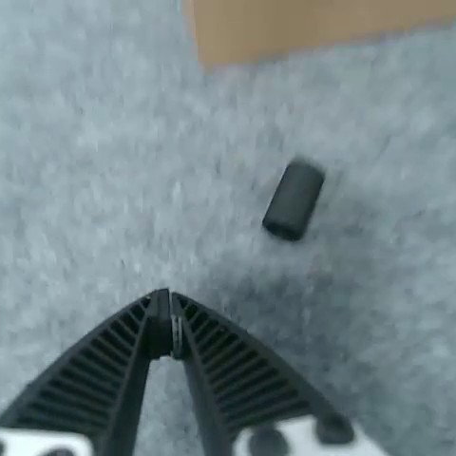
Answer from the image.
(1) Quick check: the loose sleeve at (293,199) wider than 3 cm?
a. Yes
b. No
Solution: b.
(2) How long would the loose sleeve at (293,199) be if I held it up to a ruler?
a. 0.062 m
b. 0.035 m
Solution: b.
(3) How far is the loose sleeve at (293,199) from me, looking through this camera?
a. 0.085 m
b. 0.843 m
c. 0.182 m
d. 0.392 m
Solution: c.
